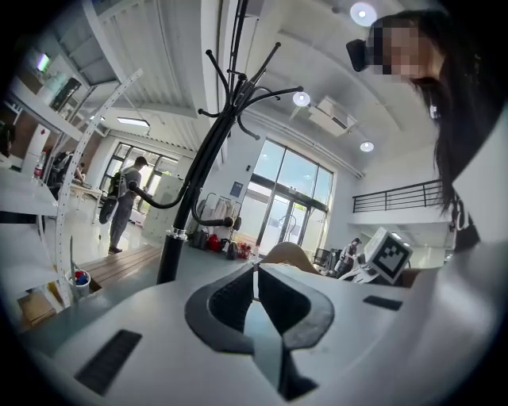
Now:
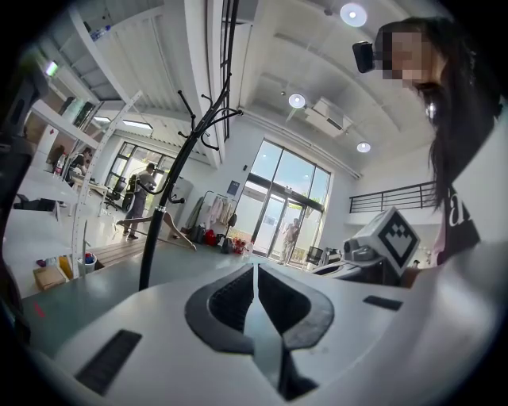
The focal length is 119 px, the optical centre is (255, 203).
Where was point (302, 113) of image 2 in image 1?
[305, 112]
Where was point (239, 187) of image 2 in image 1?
[242, 188]
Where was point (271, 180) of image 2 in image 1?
[275, 180]
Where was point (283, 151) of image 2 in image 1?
[286, 151]
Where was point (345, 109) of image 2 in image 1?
[349, 108]
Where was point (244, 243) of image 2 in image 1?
[249, 247]
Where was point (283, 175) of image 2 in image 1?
[287, 175]
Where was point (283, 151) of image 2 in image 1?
[286, 150]
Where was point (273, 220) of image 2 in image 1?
[278, 221]
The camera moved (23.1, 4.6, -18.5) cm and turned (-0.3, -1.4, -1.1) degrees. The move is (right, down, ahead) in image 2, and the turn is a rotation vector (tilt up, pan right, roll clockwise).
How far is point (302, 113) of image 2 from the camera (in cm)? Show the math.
Match in image 1: (305, 112)
Lens distortion: too large to triangulate
Depth by eye ≈ 363.5 cm
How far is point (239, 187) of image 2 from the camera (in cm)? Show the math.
Match in image 1: (242, 188)
Lens distortion: small
With the camera's turn undone = (242, 188) rotated by (0.3, 1.4, 1.1) degrees = (245, 187)
Disparity in x = 245 − 239 = 6 px, too small to triangulate
Depth by eye ≈ 382.6 cm
